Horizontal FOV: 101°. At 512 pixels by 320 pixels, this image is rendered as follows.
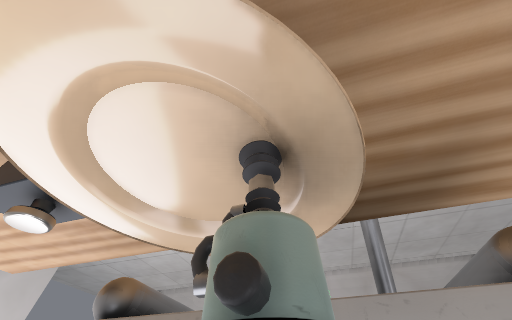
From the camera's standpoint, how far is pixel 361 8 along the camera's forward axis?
0.580 ft

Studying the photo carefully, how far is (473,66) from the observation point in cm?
21.0

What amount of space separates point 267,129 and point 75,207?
15.7 centimetres

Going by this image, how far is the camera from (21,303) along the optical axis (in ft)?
5.116

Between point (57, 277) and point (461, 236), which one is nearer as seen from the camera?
point (461, 236)

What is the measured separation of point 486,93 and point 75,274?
3743 mm

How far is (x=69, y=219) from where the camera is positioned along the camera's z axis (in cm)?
27.8

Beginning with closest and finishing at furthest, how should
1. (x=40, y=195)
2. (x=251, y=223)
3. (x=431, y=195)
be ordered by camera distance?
(x=251, y=223), (x=40, y=195), (x=431, y=195)

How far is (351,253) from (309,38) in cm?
257.8

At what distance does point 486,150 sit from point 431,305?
0.836 ft

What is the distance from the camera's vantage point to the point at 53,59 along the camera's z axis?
8.0 centimetres

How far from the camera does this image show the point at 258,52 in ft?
0.231

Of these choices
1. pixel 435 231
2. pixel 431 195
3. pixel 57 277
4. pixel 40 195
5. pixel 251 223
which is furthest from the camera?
pixel 57 277

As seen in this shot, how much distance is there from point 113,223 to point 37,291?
94.19 inches

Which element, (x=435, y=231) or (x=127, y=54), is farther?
(x=435, y=231)

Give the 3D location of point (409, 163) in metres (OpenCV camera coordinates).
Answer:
(0.217, 0.005, 0.299)

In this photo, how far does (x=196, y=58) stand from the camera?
75 millimetres

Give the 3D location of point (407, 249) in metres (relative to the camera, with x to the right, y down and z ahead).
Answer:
(1.602, 0.947, 2.242)

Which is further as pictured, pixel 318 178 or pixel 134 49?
pixel 318 178

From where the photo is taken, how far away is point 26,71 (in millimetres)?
84

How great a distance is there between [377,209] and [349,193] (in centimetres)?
31.4

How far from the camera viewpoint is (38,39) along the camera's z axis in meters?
0.075

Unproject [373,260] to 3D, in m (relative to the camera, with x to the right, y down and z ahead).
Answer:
(0.351, 0.300, 0.633)
